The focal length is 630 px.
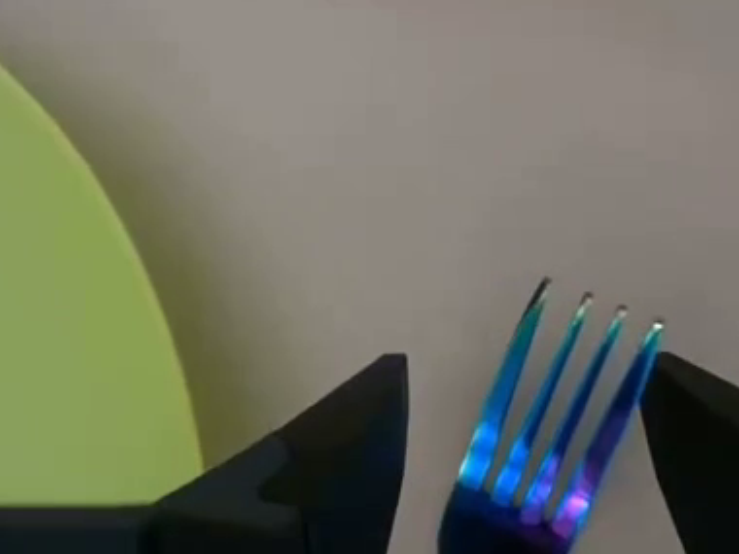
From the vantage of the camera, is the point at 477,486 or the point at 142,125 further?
the point at 142,125

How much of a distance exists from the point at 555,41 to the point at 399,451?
78 mm

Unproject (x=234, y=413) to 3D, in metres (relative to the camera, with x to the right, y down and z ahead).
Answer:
(-0.027, 0.028, 0.137)

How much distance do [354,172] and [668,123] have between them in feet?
0.20

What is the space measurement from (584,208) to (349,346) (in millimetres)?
53

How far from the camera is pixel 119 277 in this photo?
0.13 metres

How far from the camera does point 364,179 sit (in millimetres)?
127

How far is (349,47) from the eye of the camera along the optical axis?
0.418 feet

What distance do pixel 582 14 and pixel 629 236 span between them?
42mm

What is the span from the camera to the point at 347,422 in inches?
3.08

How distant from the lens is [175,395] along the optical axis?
12.5 centimetres

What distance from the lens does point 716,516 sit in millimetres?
75

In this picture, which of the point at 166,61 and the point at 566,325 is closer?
the point at 566,325

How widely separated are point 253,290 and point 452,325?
43 millimetres

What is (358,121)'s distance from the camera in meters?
0.13

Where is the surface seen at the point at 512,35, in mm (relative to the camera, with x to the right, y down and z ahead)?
(27, -46, 115)

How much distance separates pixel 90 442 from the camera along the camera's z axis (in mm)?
138

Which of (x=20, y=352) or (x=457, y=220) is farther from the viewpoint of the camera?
(x=20, y=352)

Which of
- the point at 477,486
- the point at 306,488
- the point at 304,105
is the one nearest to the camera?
the point at 306,488

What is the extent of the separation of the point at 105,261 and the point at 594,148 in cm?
9.7

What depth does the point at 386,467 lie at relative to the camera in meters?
0.09

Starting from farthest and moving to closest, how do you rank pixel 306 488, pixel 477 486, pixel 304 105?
pixel 304 105 > pixel 477 486 > pixel 306 488

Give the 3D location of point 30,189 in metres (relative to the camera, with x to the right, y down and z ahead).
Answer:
(-0.068, -0.018, 0.139)
